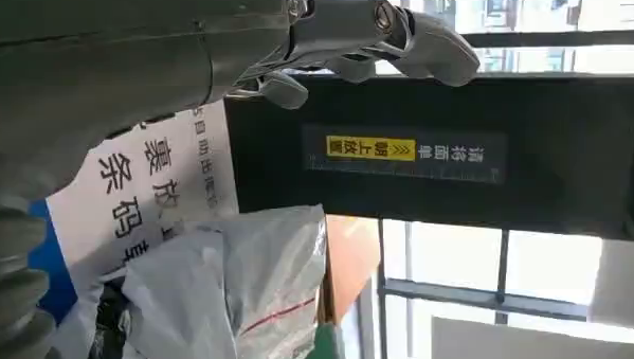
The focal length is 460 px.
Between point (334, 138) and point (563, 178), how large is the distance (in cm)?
21.6

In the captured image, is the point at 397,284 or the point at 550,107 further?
the point at 397,284

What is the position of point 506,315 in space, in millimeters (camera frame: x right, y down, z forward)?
(1029, 738, 2349)

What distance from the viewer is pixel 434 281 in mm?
2504

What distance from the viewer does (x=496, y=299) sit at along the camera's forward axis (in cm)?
236.8

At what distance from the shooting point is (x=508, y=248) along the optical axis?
7.455 feet

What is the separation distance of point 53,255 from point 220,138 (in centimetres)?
20.5

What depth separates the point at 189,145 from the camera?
0.45 meters

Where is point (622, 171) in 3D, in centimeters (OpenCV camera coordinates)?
(25.7, -0.7, 35.4)

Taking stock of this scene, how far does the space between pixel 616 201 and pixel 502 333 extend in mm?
2072

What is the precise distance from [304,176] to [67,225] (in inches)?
8.68

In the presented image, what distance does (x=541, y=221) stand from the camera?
397 millimetres

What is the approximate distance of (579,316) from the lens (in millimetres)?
2229

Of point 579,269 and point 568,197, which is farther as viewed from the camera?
point 579,269

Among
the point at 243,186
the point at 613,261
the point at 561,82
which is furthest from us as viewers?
the point at 613,261

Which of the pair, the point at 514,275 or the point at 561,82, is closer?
the point at 561,82

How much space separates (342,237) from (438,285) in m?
2.06

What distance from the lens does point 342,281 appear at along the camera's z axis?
612 millimetres

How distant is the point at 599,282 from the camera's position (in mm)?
2016

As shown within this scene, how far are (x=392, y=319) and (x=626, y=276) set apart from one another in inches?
49.52

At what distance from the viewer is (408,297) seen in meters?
2.52

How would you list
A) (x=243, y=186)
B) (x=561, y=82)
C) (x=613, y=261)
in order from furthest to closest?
(x=613, y=261) > (x=243, y=186) > (x=561, y=82)

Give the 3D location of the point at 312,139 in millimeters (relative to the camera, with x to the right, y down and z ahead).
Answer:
(-3, -41, 466)
